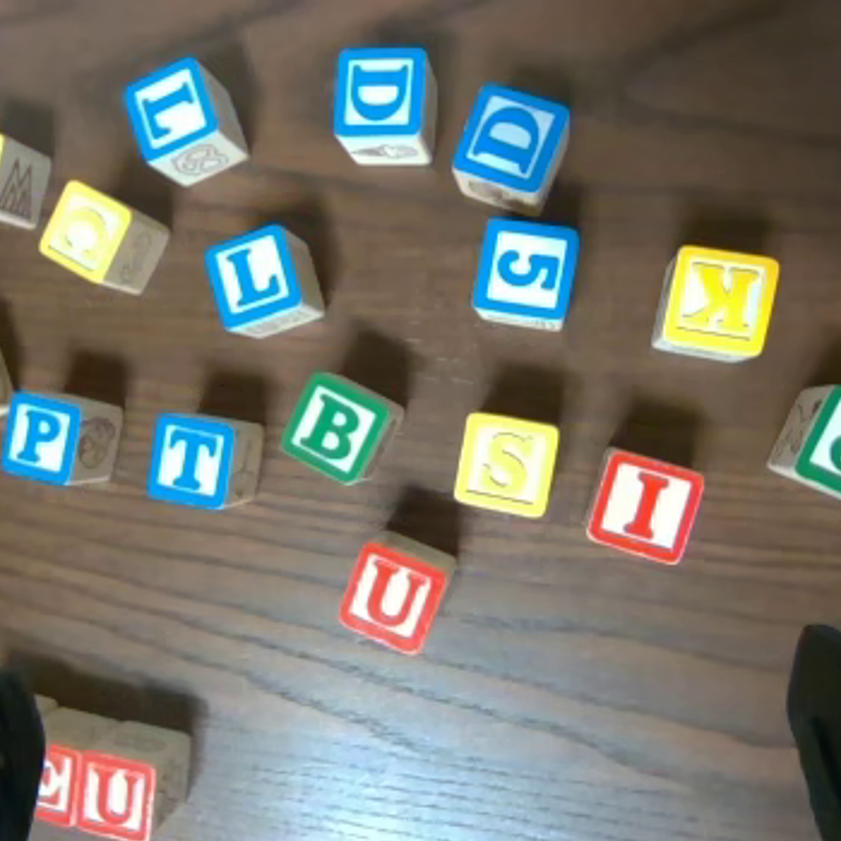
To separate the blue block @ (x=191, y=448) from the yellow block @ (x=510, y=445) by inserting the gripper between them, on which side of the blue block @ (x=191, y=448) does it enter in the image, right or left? right
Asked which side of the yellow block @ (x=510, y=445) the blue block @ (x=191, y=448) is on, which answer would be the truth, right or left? left
